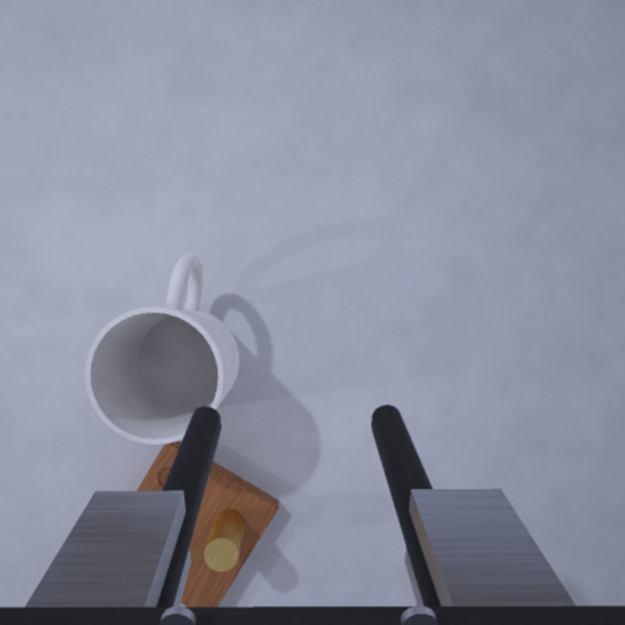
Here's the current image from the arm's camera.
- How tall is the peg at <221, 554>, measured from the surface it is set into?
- 1.9in
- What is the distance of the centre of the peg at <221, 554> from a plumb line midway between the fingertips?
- 5.2in
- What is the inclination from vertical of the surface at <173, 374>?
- 90 degrees
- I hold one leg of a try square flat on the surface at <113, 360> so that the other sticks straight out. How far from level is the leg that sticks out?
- 0 degrees
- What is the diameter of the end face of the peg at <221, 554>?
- 0.9in
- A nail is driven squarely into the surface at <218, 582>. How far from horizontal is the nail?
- 90 degrees
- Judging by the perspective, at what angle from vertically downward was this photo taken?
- 3 degrees
